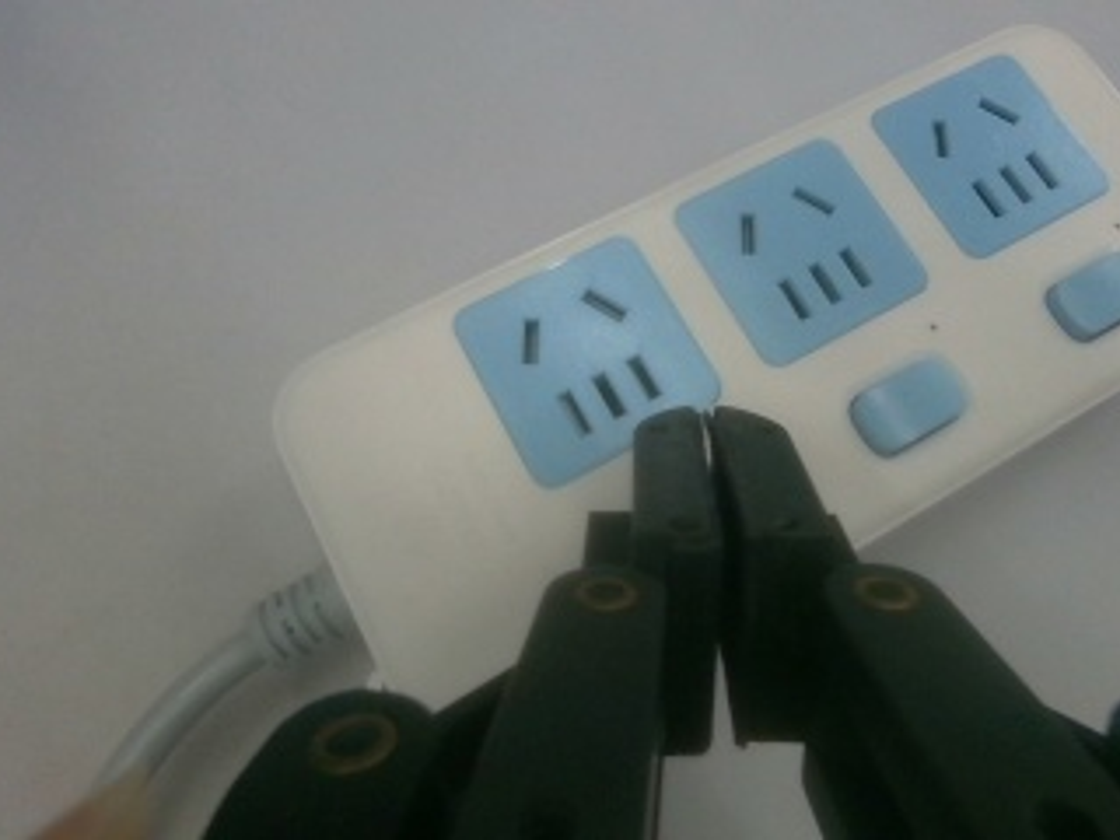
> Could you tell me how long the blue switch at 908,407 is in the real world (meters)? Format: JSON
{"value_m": 0.019}
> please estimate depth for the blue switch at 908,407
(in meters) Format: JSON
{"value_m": 0.124}
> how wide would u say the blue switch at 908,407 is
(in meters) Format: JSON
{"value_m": 0.011}
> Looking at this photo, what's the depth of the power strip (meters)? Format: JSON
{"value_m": 0.132}
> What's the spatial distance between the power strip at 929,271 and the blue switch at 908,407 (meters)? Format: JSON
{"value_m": 0.026}
